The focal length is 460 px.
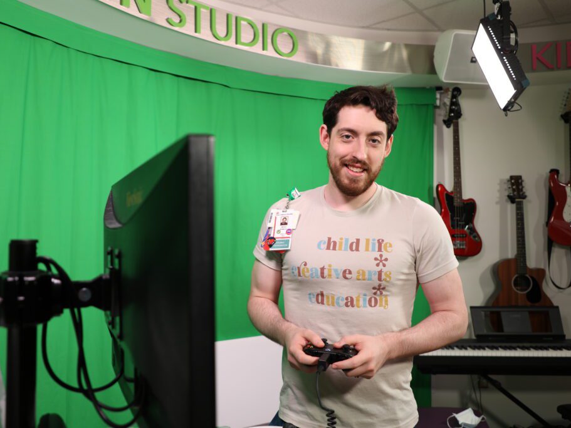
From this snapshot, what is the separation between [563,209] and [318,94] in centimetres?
203

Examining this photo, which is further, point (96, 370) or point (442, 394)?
point (442, 394)

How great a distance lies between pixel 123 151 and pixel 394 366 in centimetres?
205

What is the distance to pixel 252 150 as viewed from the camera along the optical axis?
3321mm

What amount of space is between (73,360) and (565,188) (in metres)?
3.47

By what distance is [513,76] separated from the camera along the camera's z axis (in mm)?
2287

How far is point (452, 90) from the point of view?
11.5ft

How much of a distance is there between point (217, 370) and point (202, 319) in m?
2.77

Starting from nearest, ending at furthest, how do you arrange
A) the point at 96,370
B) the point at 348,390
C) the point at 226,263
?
1. the point at 348,390
2. the point at 96,370
3. the point at 226,263

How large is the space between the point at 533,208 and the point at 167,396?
149 inches

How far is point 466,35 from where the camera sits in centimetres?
307

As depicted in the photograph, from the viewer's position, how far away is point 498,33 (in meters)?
2.34

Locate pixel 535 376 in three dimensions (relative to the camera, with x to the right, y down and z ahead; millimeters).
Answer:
(1923, 1254, 3512)

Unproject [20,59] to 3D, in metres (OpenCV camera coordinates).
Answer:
(-1.29, -0.75, 2.29)

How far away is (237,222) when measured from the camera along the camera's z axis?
3202 mm

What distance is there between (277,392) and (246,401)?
240 mm

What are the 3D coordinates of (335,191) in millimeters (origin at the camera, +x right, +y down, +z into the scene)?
(163, -73, 1501)

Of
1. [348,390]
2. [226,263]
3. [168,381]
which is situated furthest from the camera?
[226,263]

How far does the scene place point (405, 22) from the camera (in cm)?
350

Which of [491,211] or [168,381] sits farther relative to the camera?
[491,211]

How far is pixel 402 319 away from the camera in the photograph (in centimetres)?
137

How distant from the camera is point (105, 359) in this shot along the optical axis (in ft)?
8.46

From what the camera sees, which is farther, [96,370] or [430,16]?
[430,16]
